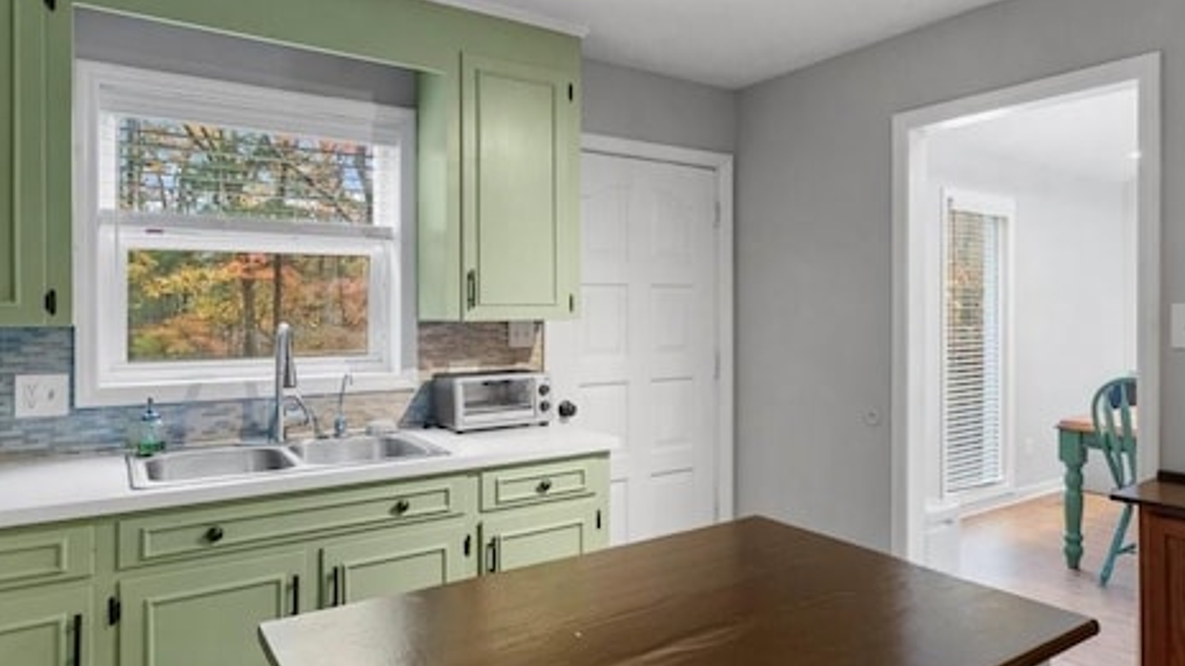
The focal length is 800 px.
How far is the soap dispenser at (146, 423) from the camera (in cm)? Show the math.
Edges: (149, 397), (146, 457)
Real span ≈ 18.5 cm
Apparent span = sqrt((149 - 146)^2 + (457 - 397)^2) = 60 px
Distance from the camera = focal length * real span / apparent span = 800 * 18.5 / 60 = 246.7 cm
